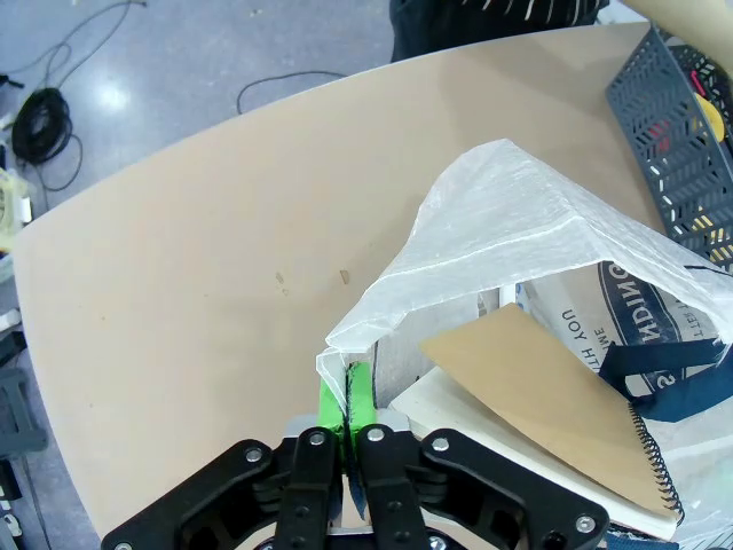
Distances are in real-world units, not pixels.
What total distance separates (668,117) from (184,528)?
1.412ft

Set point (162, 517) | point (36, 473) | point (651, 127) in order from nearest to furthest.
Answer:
point (162, 517)
point (651, 127)
point (36, 473)

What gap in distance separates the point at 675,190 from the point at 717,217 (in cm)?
6.6

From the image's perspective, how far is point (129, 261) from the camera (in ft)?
1.191

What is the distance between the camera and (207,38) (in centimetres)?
138.9

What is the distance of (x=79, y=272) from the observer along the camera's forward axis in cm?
36.1

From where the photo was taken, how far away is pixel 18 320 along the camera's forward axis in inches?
52.16

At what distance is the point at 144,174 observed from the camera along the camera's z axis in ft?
1.215

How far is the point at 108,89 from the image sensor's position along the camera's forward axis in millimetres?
1377

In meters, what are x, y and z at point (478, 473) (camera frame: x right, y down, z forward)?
(0.025, 0.043, 0.092)

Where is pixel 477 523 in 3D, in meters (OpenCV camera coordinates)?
(0.027, 0.061, 0.096)

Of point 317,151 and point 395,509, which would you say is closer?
point 395,509

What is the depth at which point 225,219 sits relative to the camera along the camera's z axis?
36.8cm

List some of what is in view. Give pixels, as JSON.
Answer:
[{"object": "bag", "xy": [491, 218]}]

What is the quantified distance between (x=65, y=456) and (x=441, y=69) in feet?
1.922

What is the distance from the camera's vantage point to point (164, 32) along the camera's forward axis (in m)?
1.397

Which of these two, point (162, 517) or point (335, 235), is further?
point (335, 235)

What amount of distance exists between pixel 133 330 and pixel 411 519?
37.2cm
